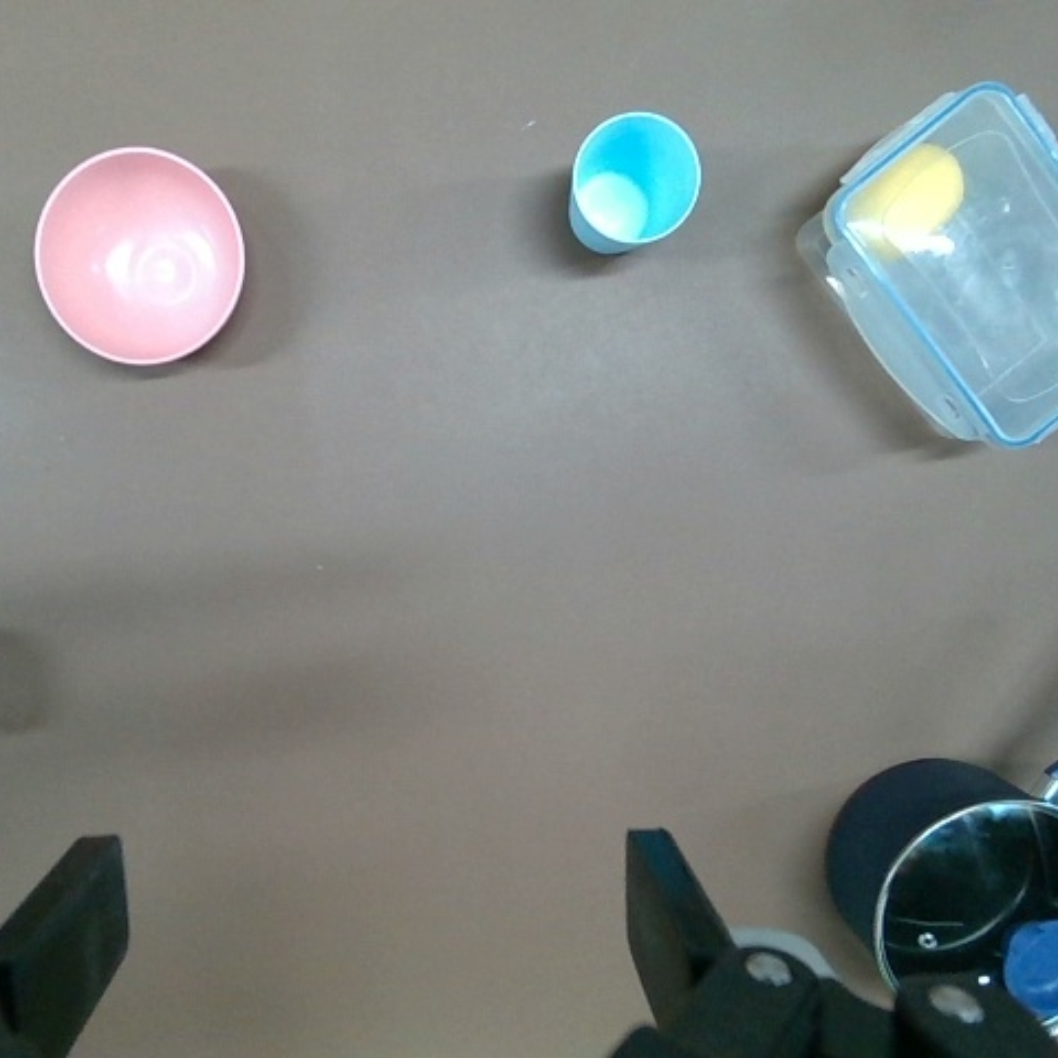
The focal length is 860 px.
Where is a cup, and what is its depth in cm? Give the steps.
Pixel: (638, 164)
Edges: (571, 184), (699, 184)
Apparent size = 699 - 571 = 128 px
Physical size ~ 8.6 cm
Distance = focal length * physical size / apparent size = 860 * 8.6 / 128 = 57.8 cm
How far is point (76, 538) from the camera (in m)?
0.614
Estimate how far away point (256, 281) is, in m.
0.592
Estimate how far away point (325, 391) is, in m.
0.601
